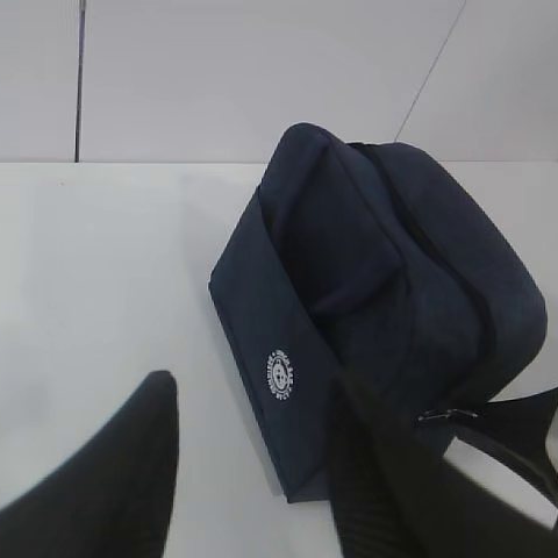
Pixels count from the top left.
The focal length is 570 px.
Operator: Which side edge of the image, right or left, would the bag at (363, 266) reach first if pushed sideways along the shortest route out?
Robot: right
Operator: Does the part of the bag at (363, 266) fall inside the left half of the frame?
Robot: no
